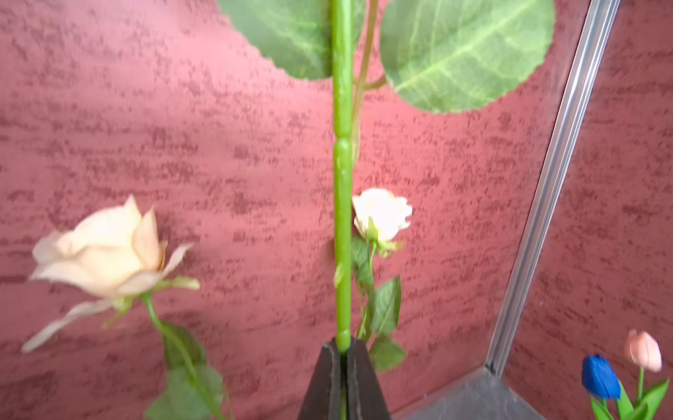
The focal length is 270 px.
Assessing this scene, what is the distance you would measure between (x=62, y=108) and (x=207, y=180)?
110 mm

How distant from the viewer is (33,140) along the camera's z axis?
0.204 meters

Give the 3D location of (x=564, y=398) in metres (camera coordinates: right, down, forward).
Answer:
(0.510, 0.394, 0.590)

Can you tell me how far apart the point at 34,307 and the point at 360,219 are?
1.030ft

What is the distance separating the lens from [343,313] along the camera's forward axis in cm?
8.2

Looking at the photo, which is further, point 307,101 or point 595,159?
point 595,159

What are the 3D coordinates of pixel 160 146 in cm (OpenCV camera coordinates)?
(-15.6, -5.3, 23.9)

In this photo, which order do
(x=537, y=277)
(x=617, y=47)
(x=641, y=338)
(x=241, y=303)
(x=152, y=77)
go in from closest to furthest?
(x=152, y=77), (x=241, y=303), (x=641, y=338), (x=617, y=47), (x=537, y=277)

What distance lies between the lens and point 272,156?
0.287 metres

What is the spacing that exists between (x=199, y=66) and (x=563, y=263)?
2.446 feet

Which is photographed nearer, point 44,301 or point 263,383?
point 44,301

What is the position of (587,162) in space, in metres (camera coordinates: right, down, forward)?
(0.515, -0.092, 0.530)

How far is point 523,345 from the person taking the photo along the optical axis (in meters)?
0.660

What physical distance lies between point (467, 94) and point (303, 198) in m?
0.265

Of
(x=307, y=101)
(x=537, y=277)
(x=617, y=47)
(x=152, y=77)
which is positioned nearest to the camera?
(x=152, y=77)

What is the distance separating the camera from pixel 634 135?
18.42 inches

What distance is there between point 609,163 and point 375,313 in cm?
56.6

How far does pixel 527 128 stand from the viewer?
0.496 meters

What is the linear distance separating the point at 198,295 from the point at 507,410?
0.678 m

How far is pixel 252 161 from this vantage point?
0.915 feet

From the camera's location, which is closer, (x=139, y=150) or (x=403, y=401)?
(x=139, y=150)

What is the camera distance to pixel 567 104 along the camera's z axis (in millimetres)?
520

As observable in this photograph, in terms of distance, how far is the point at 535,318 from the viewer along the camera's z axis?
633 millimetres
